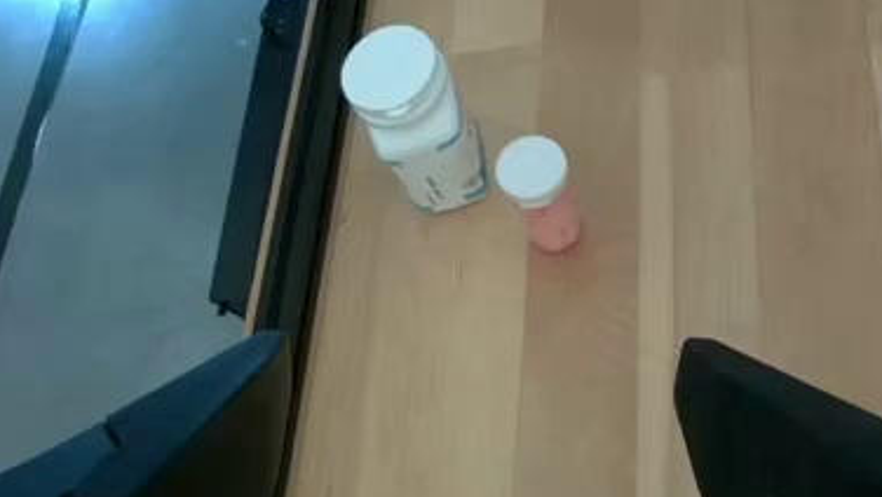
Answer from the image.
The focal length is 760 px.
Compute the depth of the small pink bottle near (533, 160) in camera coordinates. Tell me briefly.
The estimated depth of the small pink bottle near (533, 160) from the camera is 28.2 centimeters.

The white bottle near (397, 78): how wide? Tell me briefly.
From the image, the width of the white bottle near (397, 78) is estimated at 3.7 centimeters.

Depth of the white bottle near (397, 78) from the viewer? Tell me briefly.
From the viewpoint of this photo, the white bottle near (397, 78) is 29.0 centimeters away.

